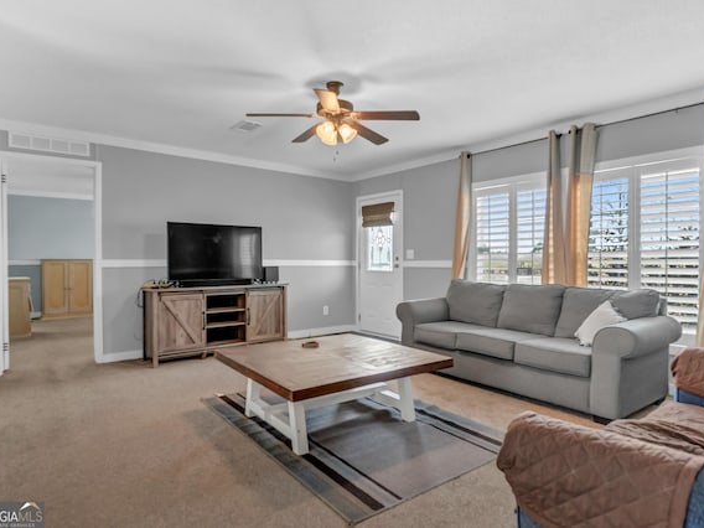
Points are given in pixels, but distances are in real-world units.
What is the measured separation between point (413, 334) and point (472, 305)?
0.69 metres

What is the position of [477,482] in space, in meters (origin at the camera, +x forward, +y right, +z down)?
(2.22, 0.65, 1.12)

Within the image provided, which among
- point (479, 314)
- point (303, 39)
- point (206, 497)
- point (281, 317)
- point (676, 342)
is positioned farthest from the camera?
point (281, 317)

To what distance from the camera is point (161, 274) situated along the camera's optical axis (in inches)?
209

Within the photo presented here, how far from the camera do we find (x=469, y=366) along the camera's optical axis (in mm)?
3864

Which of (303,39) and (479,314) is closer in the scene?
(303,39)

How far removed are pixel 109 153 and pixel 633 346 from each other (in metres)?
5.30

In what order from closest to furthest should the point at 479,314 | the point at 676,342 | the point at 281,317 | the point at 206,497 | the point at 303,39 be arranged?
the point at 206,497, the point at 303,39, the point at 676,342, the point at 479,314, the point at 281,317

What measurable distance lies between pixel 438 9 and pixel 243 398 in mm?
3075

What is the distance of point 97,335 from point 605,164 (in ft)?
18.1

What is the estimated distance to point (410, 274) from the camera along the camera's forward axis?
599cm

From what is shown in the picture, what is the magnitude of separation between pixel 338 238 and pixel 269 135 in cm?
237

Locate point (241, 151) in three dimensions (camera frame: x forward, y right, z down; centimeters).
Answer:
(551, -139, -141)

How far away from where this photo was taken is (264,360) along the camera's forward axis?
2987mm

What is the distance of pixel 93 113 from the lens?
408 cm

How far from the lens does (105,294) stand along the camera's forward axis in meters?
4.90

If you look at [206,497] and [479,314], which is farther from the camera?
[479,314]

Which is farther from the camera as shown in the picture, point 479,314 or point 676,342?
point 479,314

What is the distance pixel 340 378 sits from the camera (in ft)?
8.25

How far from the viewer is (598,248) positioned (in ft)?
13.2

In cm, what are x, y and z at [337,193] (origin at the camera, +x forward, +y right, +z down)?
(683, -22, -110)

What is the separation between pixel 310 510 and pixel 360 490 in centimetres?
28

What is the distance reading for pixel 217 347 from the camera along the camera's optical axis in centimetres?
511
